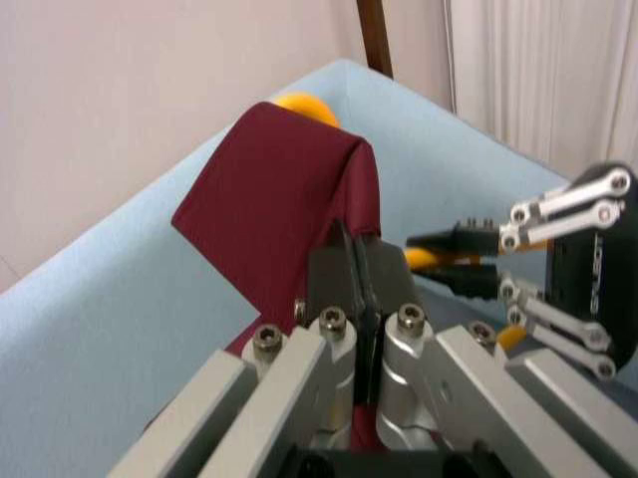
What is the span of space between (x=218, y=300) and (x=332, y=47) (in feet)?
1.738

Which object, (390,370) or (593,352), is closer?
(390,370)

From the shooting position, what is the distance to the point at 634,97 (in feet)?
2.345

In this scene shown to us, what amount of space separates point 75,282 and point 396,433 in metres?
0.517

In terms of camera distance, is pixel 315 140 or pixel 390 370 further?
pixel 315 140

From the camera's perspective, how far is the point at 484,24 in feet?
2.910

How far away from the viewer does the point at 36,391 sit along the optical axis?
431mm

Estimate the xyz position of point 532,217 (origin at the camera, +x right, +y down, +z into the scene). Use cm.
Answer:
(13.1, -1.1, 19.3)

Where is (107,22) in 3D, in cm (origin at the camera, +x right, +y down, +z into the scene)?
(-33.7, -26.5, 51.4)

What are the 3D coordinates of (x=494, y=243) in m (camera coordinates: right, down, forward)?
(0.117, 0.001, 0.209)

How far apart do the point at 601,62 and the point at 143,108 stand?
0.982 metres

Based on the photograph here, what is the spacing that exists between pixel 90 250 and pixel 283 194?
0.471 meters

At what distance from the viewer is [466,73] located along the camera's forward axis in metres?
0.969

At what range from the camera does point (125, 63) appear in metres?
0.539

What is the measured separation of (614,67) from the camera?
715mm

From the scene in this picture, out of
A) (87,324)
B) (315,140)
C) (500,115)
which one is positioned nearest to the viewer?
(315,140)

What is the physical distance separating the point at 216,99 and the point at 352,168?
57.8 cm

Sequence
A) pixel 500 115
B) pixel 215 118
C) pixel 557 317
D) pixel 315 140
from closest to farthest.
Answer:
pixel 315 140 → pixel 557 317 → pixel 215 118 → pixel 500 115

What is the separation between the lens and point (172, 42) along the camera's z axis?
22.69 inches

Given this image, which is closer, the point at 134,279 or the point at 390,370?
the point at 390,370

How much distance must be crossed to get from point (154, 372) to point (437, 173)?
1.715ft

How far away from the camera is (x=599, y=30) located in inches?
28.00

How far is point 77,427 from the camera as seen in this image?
1.514ft
